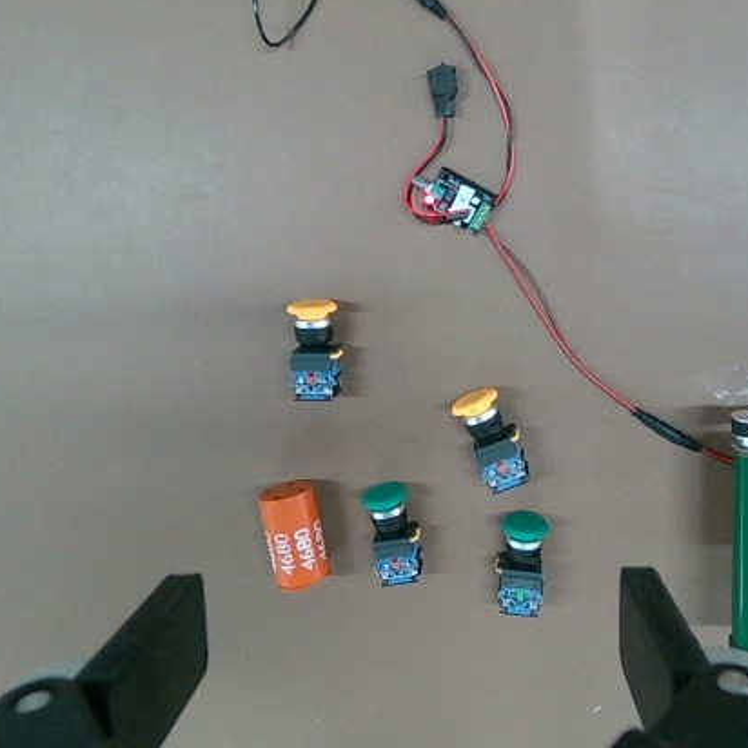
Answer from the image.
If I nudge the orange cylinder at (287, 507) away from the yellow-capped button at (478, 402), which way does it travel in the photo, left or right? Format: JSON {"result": "left"}
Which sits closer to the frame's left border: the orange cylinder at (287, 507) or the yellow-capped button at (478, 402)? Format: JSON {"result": "the orange cylinder"}
